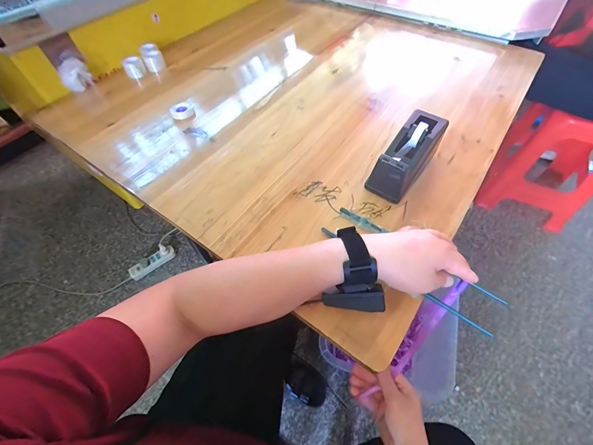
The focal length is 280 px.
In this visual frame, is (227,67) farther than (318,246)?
Yes

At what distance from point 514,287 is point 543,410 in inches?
15.69

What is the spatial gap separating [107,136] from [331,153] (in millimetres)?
462

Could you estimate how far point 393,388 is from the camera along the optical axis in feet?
1.418

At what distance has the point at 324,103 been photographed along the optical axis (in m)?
0.592

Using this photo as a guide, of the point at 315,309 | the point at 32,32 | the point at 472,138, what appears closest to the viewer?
the point at 315,309

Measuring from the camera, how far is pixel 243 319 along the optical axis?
32.4 cm

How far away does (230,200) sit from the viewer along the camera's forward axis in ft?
1.469

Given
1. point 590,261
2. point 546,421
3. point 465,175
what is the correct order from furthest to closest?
point 590,261, point 546,421, point 465,175

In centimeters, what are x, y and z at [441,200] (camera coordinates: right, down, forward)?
(22.9, -3.4, 44.0)

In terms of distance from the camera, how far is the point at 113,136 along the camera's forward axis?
579 mm

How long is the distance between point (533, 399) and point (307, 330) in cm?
73.4

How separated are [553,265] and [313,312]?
1268mm

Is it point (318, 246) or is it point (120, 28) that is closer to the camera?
point (318, 246)

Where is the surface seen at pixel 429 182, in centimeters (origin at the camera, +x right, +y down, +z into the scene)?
(21.9, -6.6, 46.0)

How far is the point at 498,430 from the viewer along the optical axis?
827 mm

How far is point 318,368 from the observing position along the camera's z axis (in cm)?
94.6

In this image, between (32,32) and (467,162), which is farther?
(32,32)

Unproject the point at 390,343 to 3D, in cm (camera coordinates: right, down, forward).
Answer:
(11.0, 14.0, 32.6)

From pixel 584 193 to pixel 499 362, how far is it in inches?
27.97

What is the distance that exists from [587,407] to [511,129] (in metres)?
1.113

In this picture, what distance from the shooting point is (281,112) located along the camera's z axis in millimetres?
583

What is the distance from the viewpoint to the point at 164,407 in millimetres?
467
